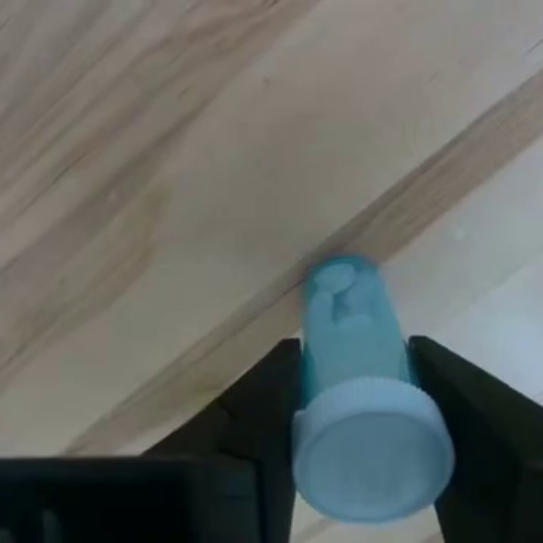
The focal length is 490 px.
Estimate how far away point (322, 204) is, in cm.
12.7
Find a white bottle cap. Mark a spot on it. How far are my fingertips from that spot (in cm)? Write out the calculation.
Where the fingertips would meet: at (353, 362), depth ≈ 11.0 cm
White bottle cap: at (371, 439), depth ≈ 7.2 cm
Forward = object depth − fingertip depth = 7.2 − 11.0 = -3.8 cm
Right of the fingertips ≈ -0.1 cm
Down from the fingertips ≈ 0.5 cm
Distance = √(forward² + right² + down²) = √((-3.8)² + (-0.1)² + 0.5²) = 3.8 cm
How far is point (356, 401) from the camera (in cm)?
7.2
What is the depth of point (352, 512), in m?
0.076
